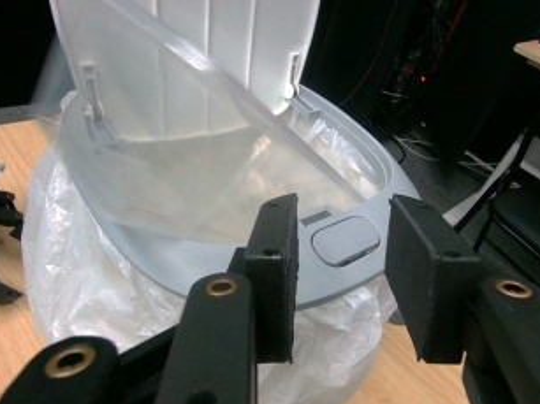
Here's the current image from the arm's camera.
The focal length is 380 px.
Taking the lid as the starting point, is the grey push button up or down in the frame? down
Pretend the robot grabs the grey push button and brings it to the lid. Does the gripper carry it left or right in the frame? left
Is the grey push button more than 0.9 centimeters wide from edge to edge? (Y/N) Y
